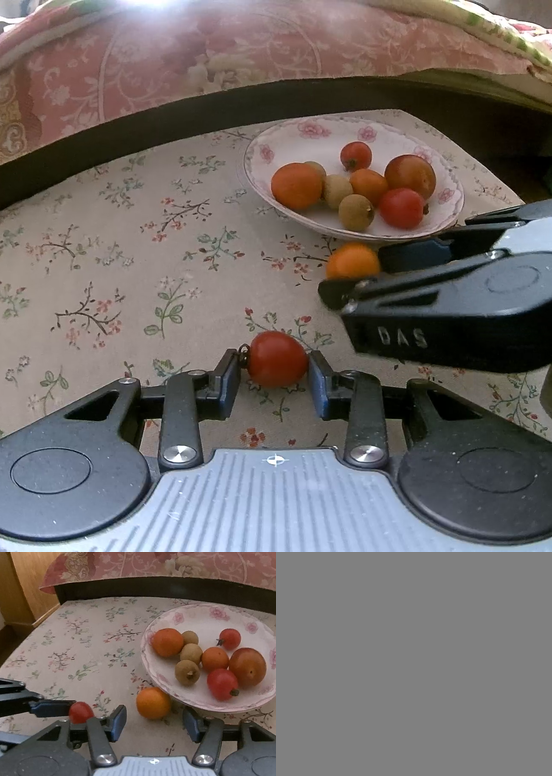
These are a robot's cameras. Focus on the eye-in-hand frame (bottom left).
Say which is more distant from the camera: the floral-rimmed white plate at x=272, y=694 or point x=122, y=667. Point x=122, y=667.
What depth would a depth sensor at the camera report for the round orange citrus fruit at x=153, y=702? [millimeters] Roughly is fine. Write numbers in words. One hundred fifty millimetres.
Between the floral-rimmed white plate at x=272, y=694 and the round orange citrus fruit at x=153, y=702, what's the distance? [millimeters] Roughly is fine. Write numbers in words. One hundred sixteen millimetres.
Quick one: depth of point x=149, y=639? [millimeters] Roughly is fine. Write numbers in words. Two hundred seven millimetres.
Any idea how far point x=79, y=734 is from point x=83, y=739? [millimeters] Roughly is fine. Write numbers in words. Four millimetres.
